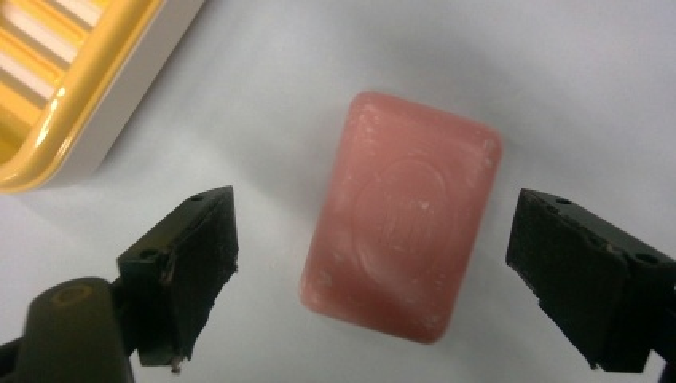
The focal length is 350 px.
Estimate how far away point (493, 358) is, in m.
0.143
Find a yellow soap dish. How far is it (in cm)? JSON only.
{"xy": [85, 48], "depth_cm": 10.3}
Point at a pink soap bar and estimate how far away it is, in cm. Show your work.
Pixel: (418, 157)
Opposite edges: (367, 325), (432, 108)
Size in the image = sqrt((432 - 367)^2 + (325 - 108)^2) = 227 px
True size: about 7.4 cm
Distance from the camera = focal length * true size / size in the image = 350 * 7.4 / 227 = 11.4 cm
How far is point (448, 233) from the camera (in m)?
0.111
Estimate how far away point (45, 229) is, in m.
0.146
